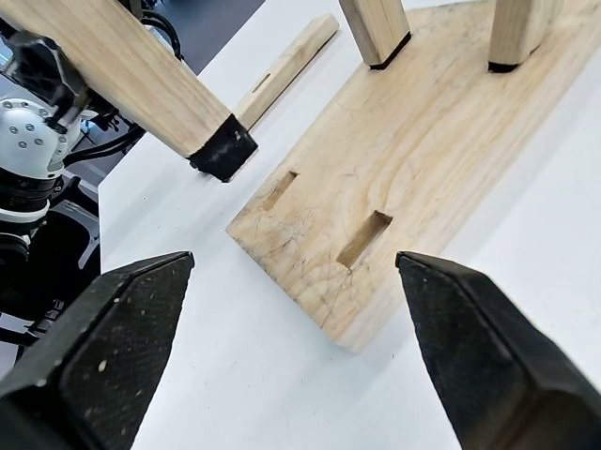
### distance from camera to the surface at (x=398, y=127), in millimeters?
It's roughly 176 mm from the lens.

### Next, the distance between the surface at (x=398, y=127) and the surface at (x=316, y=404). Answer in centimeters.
Roughly 17 cm.

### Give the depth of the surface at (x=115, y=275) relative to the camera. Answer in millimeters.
That's 71 mm.

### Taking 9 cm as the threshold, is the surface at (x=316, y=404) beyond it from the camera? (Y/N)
Y.

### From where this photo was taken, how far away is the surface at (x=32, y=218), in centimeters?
Approximately 28 cm.

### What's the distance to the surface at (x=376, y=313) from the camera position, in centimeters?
About 14 cm from the camera.

